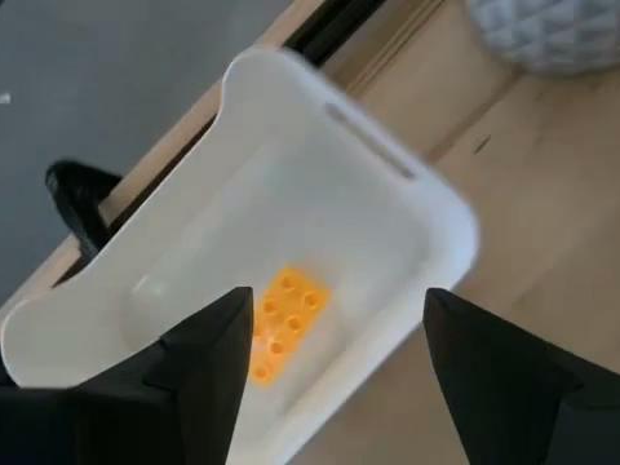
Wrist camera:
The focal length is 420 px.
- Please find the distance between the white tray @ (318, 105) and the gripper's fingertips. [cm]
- 12.9 centimeters in a straight line.
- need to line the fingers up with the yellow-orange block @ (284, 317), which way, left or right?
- I'd say left.
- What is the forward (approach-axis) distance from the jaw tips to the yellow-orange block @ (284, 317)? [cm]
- 10.6 centimeters ahead.
